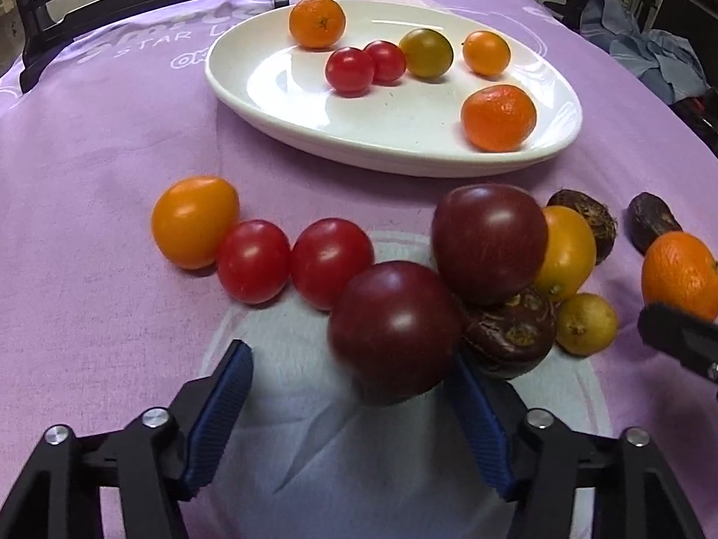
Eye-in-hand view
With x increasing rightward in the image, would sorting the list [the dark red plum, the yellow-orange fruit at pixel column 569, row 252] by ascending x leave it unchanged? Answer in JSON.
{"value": "yes"}
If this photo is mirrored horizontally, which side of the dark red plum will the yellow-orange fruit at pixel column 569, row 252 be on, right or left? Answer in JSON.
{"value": "left"}
